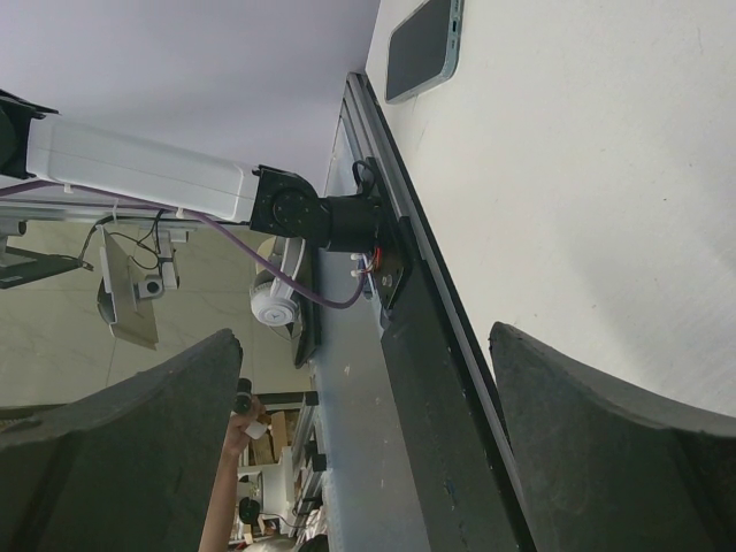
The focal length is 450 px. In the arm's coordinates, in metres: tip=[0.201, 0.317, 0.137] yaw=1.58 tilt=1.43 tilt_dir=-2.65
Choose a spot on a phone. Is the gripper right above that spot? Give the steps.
Phone: at (426, 43)
Where the gripper would land: (657, 339)
Error right in the image ≈ -0.175 m
Error up in the image ≈ 0.272 m
Image right, in the arm's axes = (cos(yaw), sin(yaw)) = (cos(1.58), sin(1.58)) = (-0.009, 1.000)
Image up, in the arm's axes = (-sin(yaw), cos(yaw)) = (-1.000, -0.009)
Move = error right × image right + error up × image up = -0.175 × (-0.009, 1.000) + 0.272 × (-1.000, -0.009) = (-0.270, -0.177) m
Goal = tip + move = (0.201, 0.317) + (-0.270, -0.177) = (-0.069, 0.140) m
Distance to move = √((-0.270)² + (-0.177)²) = 0.323 m
Lined up (within 0.02 m)? 0.323 ≥ 0.02, so no
